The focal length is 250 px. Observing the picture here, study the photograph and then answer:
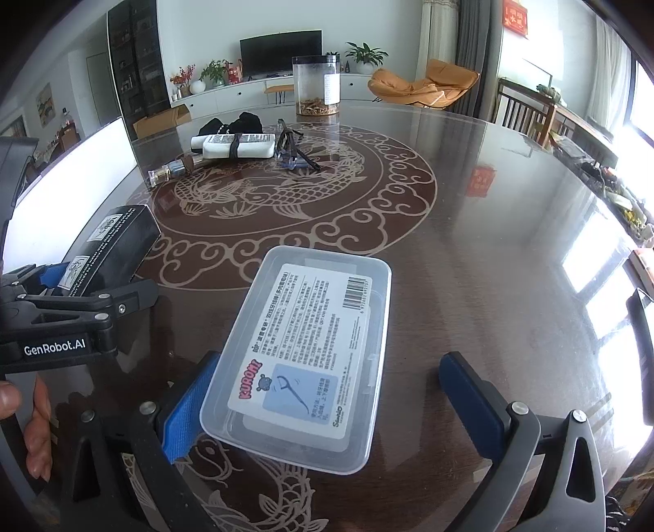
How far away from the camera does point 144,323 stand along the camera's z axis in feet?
0.421

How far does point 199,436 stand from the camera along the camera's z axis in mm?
91

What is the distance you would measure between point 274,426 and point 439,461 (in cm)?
7.7

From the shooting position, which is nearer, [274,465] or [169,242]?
[274,465]

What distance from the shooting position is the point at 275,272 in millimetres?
104

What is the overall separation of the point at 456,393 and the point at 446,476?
0.137 ft

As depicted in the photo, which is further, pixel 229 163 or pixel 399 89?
pixel 399 89

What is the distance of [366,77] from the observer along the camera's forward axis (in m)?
2.025

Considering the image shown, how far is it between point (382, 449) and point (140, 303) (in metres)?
0.152

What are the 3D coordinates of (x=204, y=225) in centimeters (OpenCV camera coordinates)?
(-10.4, -4.5, 18.7)

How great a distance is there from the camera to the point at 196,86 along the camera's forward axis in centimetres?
195.8

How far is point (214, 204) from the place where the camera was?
0.205 metres

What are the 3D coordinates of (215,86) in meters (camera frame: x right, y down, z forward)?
(-1.334, -2.243, 2.043)

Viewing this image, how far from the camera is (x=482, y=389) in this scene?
7.5 cm

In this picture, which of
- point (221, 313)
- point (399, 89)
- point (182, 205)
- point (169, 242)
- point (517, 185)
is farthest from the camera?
point (399, 89)

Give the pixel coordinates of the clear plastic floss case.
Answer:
[302,356]

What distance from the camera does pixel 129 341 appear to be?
120 mm

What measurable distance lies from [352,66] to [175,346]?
3126 millimetres
